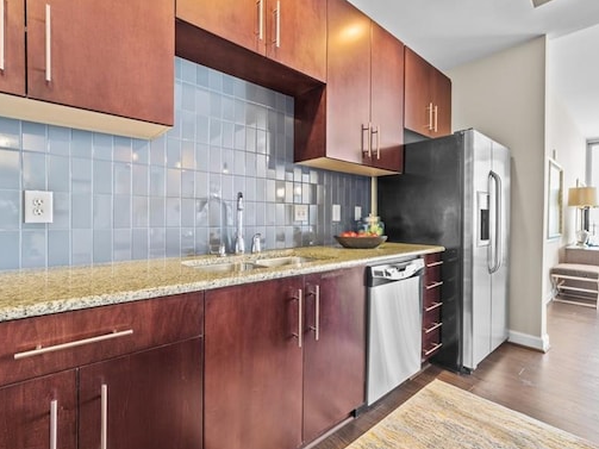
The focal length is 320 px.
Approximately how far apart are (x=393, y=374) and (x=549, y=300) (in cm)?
357

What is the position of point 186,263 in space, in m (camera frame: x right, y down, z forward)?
(-0.53, 0.19, 1.48)

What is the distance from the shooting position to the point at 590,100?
427 cm

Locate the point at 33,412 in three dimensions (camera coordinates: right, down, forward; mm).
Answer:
(-647, 459, 771)

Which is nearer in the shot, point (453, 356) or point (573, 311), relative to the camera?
point (453, 356)

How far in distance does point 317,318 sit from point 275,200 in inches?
34.6

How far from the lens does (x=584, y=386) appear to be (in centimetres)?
209

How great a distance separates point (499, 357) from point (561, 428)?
91cm

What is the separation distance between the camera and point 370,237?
2.09 meters

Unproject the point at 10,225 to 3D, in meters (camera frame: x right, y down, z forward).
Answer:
(-1.09, 0.00, 1.19)

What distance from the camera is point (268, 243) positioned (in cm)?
201

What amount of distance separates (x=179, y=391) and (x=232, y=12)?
1538 millimetres

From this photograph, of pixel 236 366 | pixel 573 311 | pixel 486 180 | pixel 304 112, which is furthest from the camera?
pixel 573 311

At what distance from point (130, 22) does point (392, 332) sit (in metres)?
1.94

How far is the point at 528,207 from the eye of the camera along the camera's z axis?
274cm

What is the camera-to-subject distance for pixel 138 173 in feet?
4.88

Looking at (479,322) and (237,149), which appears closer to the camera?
(237,149)

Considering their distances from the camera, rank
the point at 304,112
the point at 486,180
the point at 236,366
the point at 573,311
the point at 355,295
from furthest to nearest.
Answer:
the point at 573,311 → the point at 486,180 → the point at 304,112 → the point at 355,295 → the point at 236,366

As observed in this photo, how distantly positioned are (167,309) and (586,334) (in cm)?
388

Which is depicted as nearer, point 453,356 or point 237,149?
point 237,149

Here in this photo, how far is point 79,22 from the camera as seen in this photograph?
106cm

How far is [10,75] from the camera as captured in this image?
953 millimetres

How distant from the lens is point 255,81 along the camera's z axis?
6.20 feet
